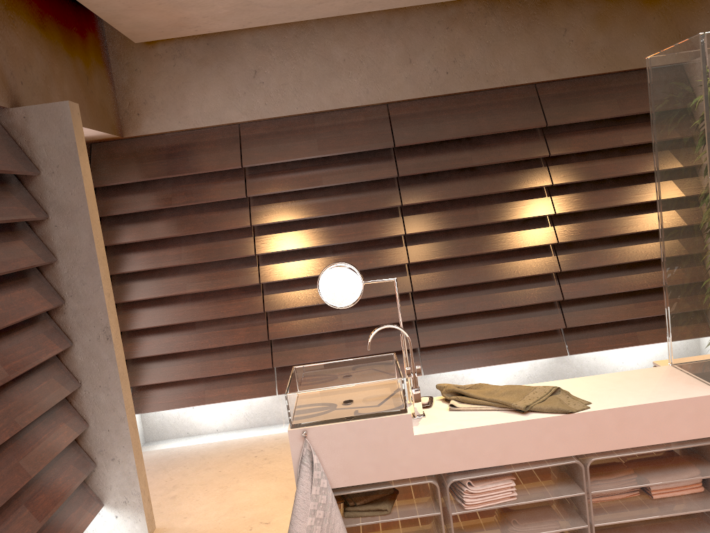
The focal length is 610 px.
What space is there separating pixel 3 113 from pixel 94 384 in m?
1.23

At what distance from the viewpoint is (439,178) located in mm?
4024

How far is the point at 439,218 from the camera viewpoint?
4.02 metres

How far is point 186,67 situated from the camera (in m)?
3.91

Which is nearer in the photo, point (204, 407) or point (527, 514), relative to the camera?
point (527, 514)

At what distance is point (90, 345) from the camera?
274 centimetres

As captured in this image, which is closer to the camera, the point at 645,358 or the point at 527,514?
the point at 527,514

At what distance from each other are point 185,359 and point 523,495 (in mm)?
2606

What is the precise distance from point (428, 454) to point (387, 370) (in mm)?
409

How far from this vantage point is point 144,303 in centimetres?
409

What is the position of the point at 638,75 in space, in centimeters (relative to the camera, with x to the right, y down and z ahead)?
(186, -125, 403)

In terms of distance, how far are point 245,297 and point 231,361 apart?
0.44m

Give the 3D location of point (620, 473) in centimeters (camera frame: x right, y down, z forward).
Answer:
(97, 76, 225)

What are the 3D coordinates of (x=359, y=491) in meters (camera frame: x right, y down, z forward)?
(0.02, 0.78, 2.13)

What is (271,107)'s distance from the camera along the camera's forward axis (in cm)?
395

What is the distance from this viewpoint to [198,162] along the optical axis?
3.94 meters

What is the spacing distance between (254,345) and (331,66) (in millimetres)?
1896

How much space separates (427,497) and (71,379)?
5.32 ft

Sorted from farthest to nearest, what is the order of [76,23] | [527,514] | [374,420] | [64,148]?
[76,23]
[64,148]
[527,514]
[374,420]

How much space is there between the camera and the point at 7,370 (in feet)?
7.32

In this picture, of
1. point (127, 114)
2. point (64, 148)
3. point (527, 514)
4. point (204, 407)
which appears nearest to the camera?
point (527, 514)

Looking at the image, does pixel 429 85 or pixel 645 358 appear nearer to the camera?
pixel 429 85

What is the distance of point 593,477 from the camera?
2.25 meters
